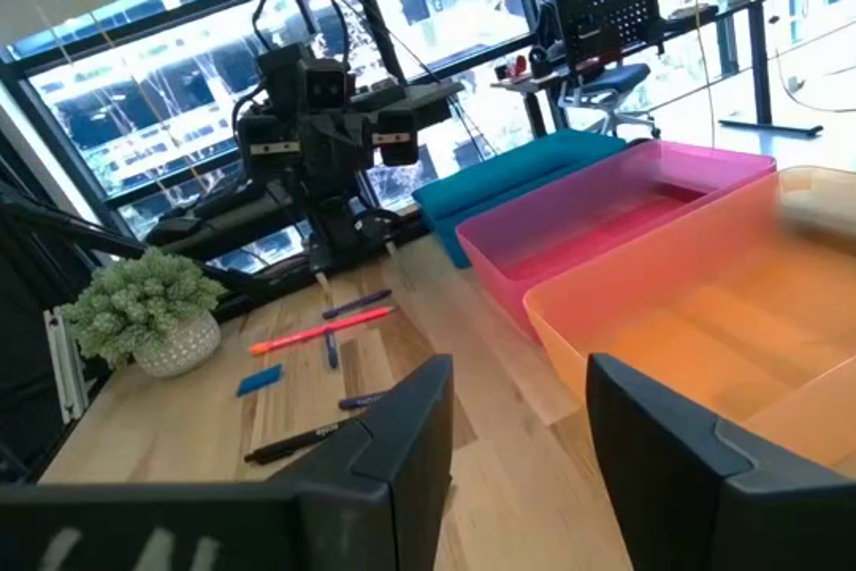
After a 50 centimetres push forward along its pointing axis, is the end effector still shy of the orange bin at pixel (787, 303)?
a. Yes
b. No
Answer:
b
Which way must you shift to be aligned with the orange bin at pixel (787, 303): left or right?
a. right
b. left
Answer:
a
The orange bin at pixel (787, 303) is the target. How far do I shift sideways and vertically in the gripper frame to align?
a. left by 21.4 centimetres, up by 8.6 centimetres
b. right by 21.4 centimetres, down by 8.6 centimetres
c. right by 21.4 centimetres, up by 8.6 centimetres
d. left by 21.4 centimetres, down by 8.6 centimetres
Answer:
b
